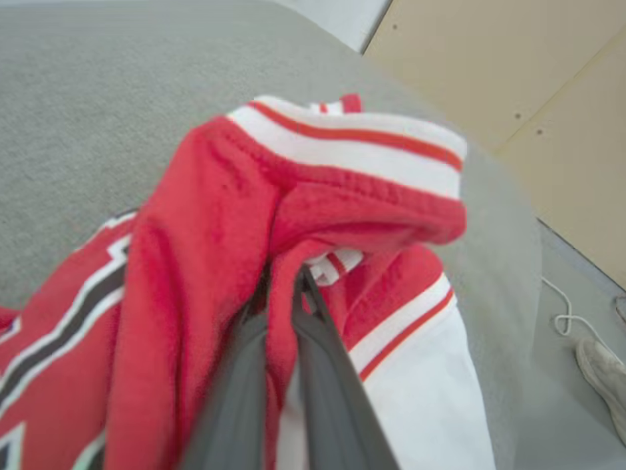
When the spot at <91, 22> and the spot at <118, 98> are compared by distance to the camera, the closer is the spot at <118, 98>.
Along the optical axis, the spot at <452, 86> is offset behind the spot at <16, 46> by 93.6 centimetres.
From the lens, the spot at <20, 17> is about 19.8 centimetres away.
The distance of the spot at <452, 86> from the spot at <20, 17> is about 118.5 centimetres.
The spot at <520, 336> appears at a camera distance of 25.2 centimetres.
Looking through the camera, the spot at <225, 62> is about 27.4 centimetres away.
The distance of the spot at <16, 46> from the spot at <520, 336> is about 39.8 centimetres.
A straight line from the spot at <118, 98> to the spot at <91, 22> would be 10.7 centimetres long.
